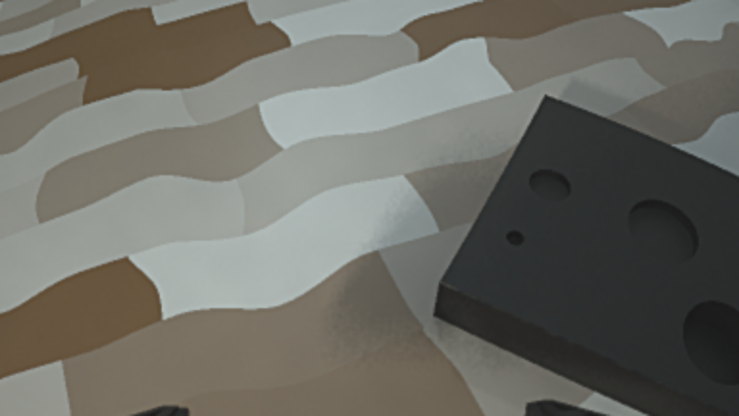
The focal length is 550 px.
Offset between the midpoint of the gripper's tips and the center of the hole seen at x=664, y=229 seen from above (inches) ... 5
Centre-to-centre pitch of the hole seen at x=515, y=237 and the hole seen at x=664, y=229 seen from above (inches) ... 2
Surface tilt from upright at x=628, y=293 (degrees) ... 90
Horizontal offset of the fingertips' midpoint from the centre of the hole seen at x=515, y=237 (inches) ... 3
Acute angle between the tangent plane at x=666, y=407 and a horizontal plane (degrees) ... 90
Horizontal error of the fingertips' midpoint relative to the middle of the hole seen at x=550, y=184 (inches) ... 4
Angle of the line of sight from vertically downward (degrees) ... 41
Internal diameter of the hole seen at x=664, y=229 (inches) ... 1
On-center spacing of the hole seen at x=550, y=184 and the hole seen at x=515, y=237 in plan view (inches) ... 1
